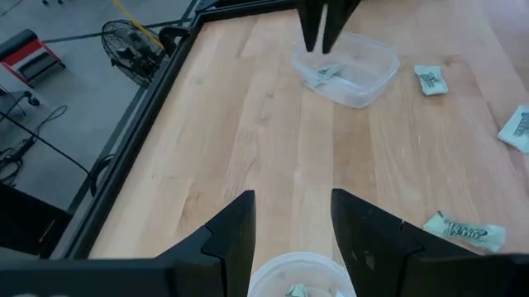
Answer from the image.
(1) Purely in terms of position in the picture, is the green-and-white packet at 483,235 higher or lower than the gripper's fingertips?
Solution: In the picture, the green-and-white packet at 483,235 appears lower than the gripper's fingertips.
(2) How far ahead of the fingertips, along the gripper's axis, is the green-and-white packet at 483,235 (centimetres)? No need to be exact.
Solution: Approx. 10 centimetres.
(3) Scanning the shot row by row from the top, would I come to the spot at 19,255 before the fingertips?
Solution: No.
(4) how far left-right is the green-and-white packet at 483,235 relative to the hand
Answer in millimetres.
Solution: Should be 184 millimetres to the right.
